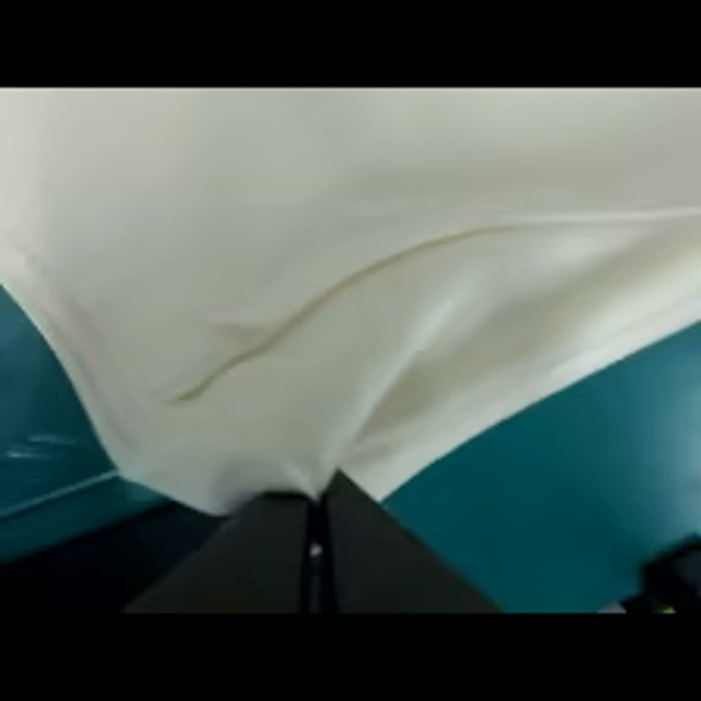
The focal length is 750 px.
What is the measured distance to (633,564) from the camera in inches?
14.18

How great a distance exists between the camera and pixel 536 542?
13.27 inches

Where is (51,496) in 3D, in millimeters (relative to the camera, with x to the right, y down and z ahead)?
(-96, 46, 261)

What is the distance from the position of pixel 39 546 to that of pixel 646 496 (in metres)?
0.26

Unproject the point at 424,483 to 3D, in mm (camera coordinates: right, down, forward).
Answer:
(39, 49, 306)

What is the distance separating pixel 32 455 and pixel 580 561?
0.24m

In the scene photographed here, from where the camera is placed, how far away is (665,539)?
1.174 feet

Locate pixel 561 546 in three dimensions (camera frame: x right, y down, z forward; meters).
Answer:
(0.107, 0.084, 0.342)

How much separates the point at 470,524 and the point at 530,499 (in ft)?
0.09

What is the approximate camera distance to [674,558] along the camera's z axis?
0.36 m

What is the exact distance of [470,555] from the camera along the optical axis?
1.081 feet

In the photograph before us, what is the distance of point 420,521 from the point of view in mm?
314

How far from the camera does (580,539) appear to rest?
34.4 centimetres

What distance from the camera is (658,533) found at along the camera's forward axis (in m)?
0.35

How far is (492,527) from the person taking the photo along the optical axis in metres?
0.33
